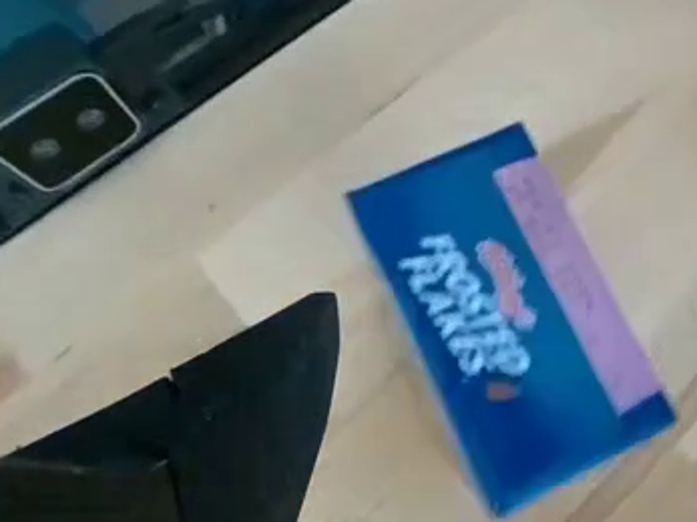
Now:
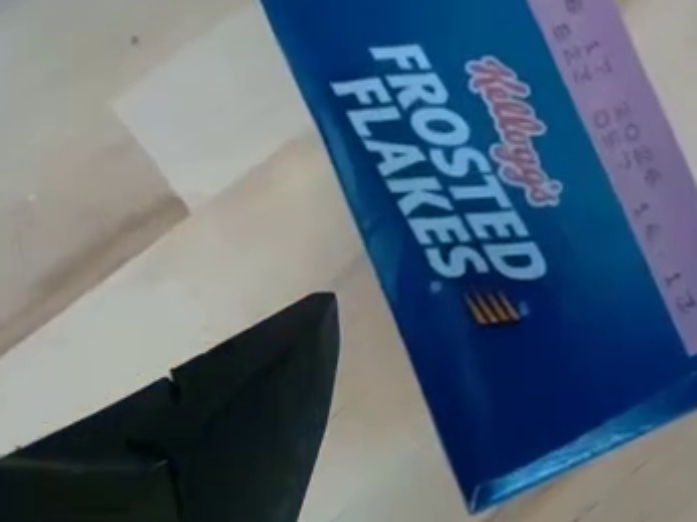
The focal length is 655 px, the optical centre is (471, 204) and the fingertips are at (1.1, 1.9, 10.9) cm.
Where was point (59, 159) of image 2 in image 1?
[155, 304]
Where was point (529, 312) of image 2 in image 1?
[520, 393]
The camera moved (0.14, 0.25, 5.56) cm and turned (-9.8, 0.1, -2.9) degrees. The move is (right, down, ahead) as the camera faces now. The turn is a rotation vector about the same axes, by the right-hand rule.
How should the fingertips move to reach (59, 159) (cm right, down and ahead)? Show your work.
In image 1: (155, 304)
Lens distortion: small
Without the rotation = (155, 304) rotated by (9.8, -0.1, 2.9) degrees = (155, 175)
Parallax in x = 155 − 59 = 96 px
Pixels from centre = 155 − 471 = -316 px
Depth = (focal length × move right − pixels from centre × move ahead) / parallax = (655 × 0.14 − (-316) × 5.56) / 96 = (91.7 − (-1756.96)) / 96 = 1848.66 / 96 = 19.3 cm
Right of the camera ≈ -12.3 cm
Down from the camera ≈ -1.4 cm
From the fingertips = (right, down, depth) − fingertips = (-12.3, -1.4, 19.3) − (1.1, 1.9, 10.9) = (-13.4, -3.3, 8.4) cm
Would closing now pinch that exact spot? no
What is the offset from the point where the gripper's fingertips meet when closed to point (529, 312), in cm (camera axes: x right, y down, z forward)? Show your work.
In image 1: (520, 393)
Lens distortion: small
Without the rotation = (520, 393) rotated by (9.8, -0.1, 2.9) degrees = (511, 278)
Parallax in y = 278 − 312 = -34 px
Pixels from centre = 278 − 204 = 74 px
Depth = (focal length × move down − pixels from centre × move ahead) / parallax = (655 × 0.25 − 74 × 5.56) / (-34) = (163.75 − 411.44) / (-34) = -247.69 / (-34) = 7.3 cm
Right of the camera = (x − centre x) × depth / focal length = (529 − 471) × 7.3 / 655 = 0.6 cm
Down from the camera = (y − centre y) × depth / focal length = (312 − 204) × 7.3 / 655 = 1.2 cm
From the fingertips = (right, down, depth) − fingertips = (0.6, 1.2, 7.3) − (1.1, 1.9, 10.9) = (-0.5, -0.7, -3.6) cm
Would closing now pinch that exact spot? no
